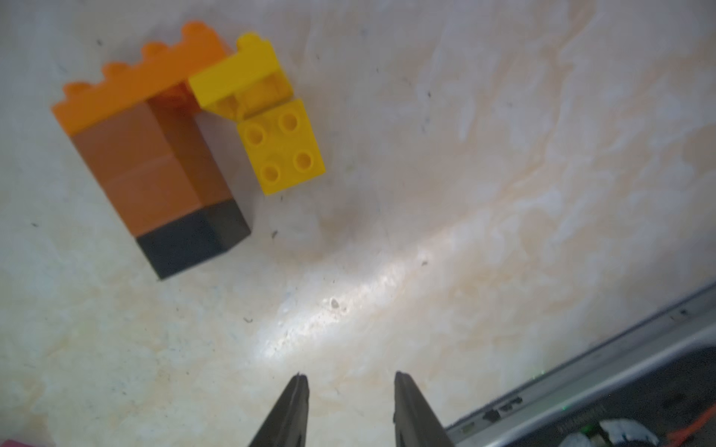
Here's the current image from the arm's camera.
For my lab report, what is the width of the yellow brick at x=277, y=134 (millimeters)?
Something like 30 millimeters.
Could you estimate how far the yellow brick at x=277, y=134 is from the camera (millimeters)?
The depth is 108 millimeters.
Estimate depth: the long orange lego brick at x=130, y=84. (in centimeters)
That's 8.5 centimeters.
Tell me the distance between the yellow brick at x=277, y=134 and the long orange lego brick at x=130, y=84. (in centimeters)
It's about 4.9 centimeters.
